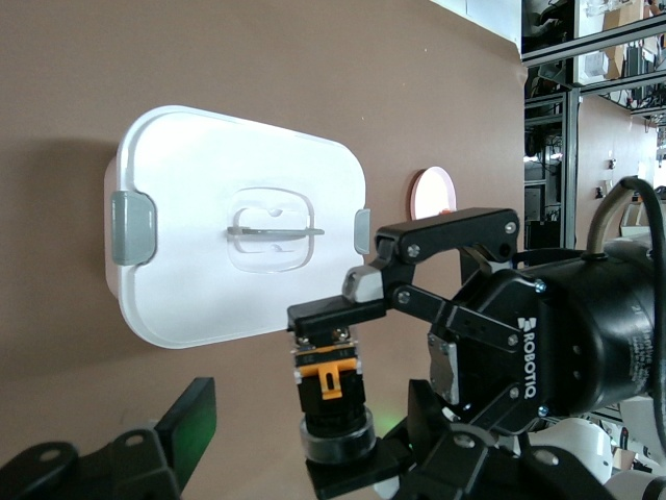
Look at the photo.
I want to know how far the switch at (330, 376) is from the camera. (Unit: m) Reply in plain English.

The switch at (330, 376) appears at a camera distance of 0.158 metres.

How do I reposition the tool tip sideways and up or down so it's aimed at the switch at (330, 376) in m? Reply in plain English.

Pointing the fingers straight at the switch at (330, 376) calls for a shift of 0.008 metres right and 0.015 metres up.

